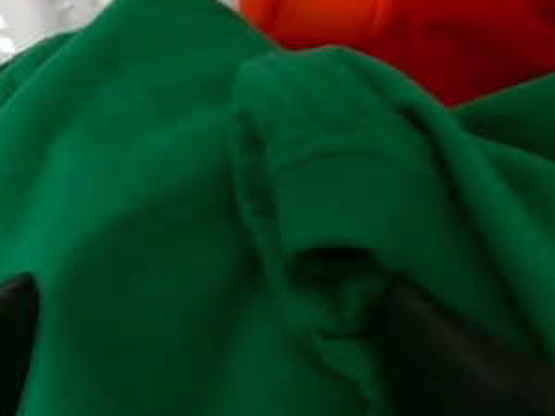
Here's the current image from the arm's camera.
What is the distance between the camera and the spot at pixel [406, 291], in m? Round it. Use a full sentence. As far as I can tell, the spot at pixel [406, 291] is 0.14 metres from the camera.
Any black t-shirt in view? No.
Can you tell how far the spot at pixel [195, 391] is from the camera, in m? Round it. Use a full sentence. As far as I can tell, the spot at pixel [195, 391] is 0.15 metres from the camera.
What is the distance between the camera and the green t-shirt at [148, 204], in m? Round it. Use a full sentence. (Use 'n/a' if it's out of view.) From where the picture was taken, the green t-shirt at [148, 204] is about 0.15 metres away.
